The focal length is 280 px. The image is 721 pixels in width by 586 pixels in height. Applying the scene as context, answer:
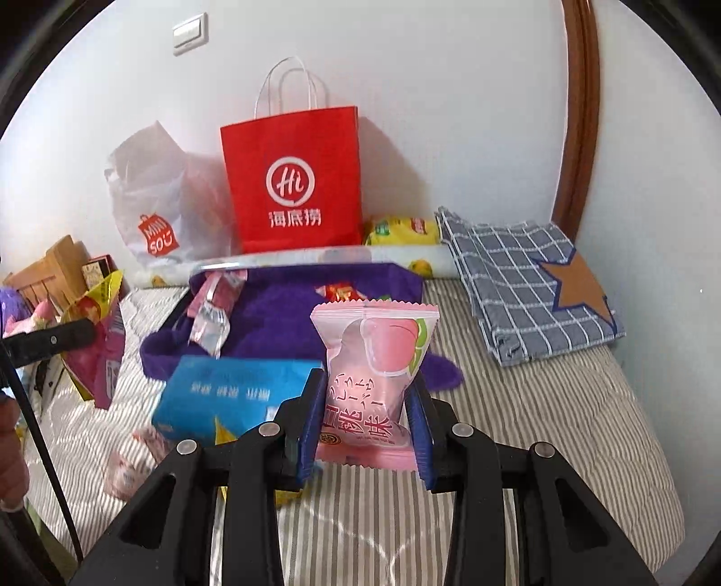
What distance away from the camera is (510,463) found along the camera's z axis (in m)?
0.06

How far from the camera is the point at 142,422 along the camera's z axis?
22.7 centimetres

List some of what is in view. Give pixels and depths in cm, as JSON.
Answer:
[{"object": "folded checked cloth", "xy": [532, 280], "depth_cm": 38.0}, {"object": "pink peach snack packet", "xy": [379, 374], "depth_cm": 10.3}, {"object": "blue pack", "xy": [235, 392], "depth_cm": 20.5}]

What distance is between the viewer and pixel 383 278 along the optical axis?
40.7 centimetres

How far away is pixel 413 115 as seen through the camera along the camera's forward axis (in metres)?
0.42

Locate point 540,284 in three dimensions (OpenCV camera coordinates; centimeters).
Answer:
(27.4, -3.5, 37.3)

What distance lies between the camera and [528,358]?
0.28m

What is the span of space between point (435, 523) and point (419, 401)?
16.4 cm

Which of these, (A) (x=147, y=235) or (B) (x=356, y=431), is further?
(A) (x=147, y=235)

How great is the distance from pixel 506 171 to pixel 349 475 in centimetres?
59.0

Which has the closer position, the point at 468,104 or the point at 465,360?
the point at 465,360

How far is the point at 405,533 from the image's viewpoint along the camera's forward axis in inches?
6.39

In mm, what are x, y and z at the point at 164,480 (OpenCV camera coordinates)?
(-52, 45, 47)

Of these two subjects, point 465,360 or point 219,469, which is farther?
point 465,360

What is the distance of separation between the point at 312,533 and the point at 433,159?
23.09 inches

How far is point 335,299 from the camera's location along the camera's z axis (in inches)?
14.24

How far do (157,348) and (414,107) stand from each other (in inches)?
22.20

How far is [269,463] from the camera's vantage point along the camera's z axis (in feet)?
0.21
